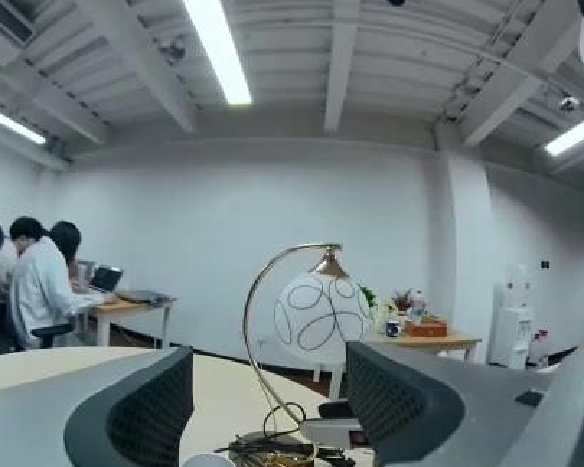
Question: Can you tell me whether the spot at x=211, y=192 or the spot at x=457, y=290 is closer to the camera?
Answer: the spot at x=457, y=290

Question: how far away is the spot at x=292, y=90 from the spot at x=217, y=124
Answer: 100 cm

Question: How far does the camera sit from the spot at x=160, y=288?
Answer: 225 cm

Question: In this photo, does the spot at x=292, y=90 lie less than 300 cm from the point the shot was taken from? Reply YES or NO.
Answer: YES

Question: Report the point-to-point distance between the spot at x=457, y=290 and the spot at x=110, y=201.
Answer: 437 cm

